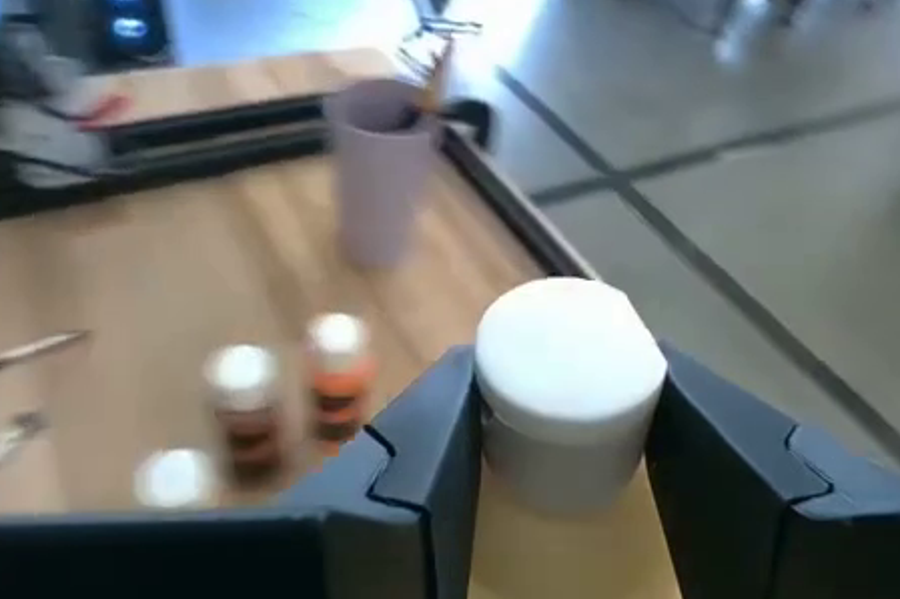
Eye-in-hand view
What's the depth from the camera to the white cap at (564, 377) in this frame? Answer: 8.8 centimeters.
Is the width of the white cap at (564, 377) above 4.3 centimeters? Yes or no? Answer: No.
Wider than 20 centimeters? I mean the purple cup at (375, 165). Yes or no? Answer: No.
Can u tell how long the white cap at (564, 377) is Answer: 3.5 centimeters.
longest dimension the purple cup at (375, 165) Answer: 13.8 centimeters.
